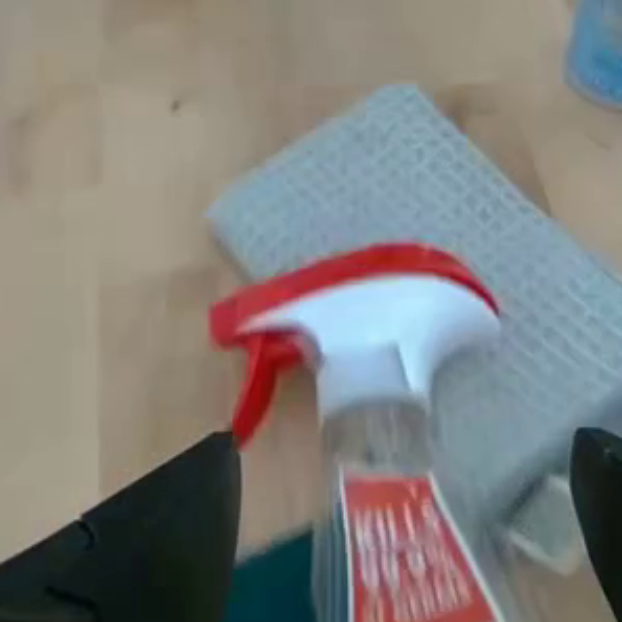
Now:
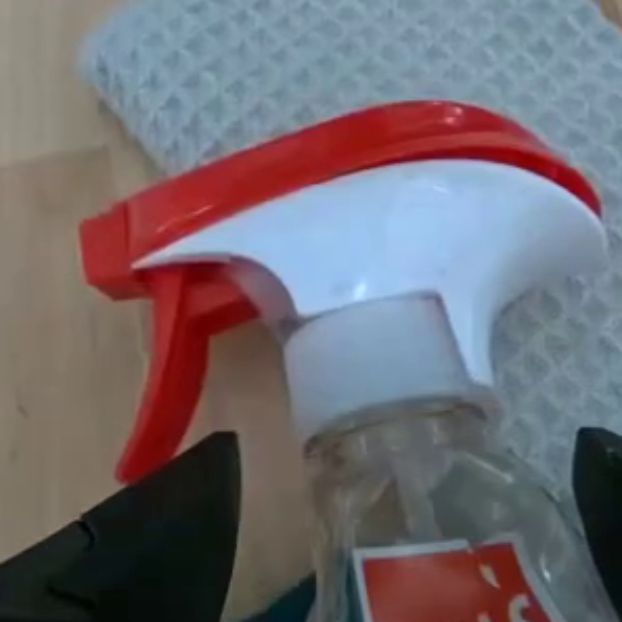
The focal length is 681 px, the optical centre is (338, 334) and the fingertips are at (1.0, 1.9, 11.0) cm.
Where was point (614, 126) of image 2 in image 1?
[524, 261]
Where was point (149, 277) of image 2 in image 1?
[245, 337]
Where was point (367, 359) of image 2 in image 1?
[358, 381]
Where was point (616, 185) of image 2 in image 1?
[523, 296]
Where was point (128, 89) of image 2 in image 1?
[235, 231]
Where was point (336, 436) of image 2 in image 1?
[340, 423]
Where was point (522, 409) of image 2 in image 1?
[453, 421]
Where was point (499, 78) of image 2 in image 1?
[457, 231]
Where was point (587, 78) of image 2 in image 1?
[511, 232]
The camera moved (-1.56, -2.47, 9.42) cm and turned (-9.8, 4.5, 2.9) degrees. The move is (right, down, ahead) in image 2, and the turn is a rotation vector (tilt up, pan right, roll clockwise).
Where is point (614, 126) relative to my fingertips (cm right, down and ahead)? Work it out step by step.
Match in image 1: (524, 261)
Lens distortion: small
Corrected for the turn = (524, 261) rotated by (9.8, -4.5, -2.9) degrees = (466, 134)
Parallax in x = 466 - 614 = -148 px
Pixels from centre = 466 - 338 = 128 px
Depth = (focal length * move right - pixels from centre * move ahead) / parallax = (681 * (-1.56) - 128 * 9.42) / (-148) = (-1062.36 - 1205.76) / (-148) = -2268.12 / (-148) = 15.3 cm
Right of the camera = (x - centre x) * depth / focal length = (614 - 338) * 15.3 / 681 = 6.2 cm
Down from the camera = (y - centre y) * depth / focal length = (126 - 334) * 15.3 / 681 = -4.7 cm
From the fingertips = (right, down, depth) - fingertips = (6.2, -4.7, 15.3) - (1.0, 1.9, 11.0) = (5.2, -6.6, 4.3) cm
Between the fingers? no
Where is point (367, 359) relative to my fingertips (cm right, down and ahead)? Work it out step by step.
Match in image 1: (358, 381)
Lens distortion: small
Corrected for the turn = (358, 381) rotated by (9.8, -4.5, -2.9) degrees = (304, 264)
Parallax in y = 264 - 359 = -95 px
Pixels from centre = 264 - 334 = -70 px
Depth = (focal length * move down - pixels from centre * move ahead) / parallax = (681 * (-2.47) - (-70) * 9.42) / (-95) = (-1682.07 - (-659.4)) / (-95) = -1022.67 / (-95) = 10.8 cm
Right of the camera = (x - centre x) * depth / focal length = (367 - 338) * 10.8 / 681 = 0.5 cm
Down from the camera = (y - centre y) * depth / focal length = (359 - 334) * 10.8 / 681 = 0.4 cm
From the fingertips = (right, down, depth) - fingertips = (0.5, 0.4, 10.8) - (1.0, 1.9, 11.0) = (-0.5, -1.5, -0.2) cm
Between the fingers? maybe
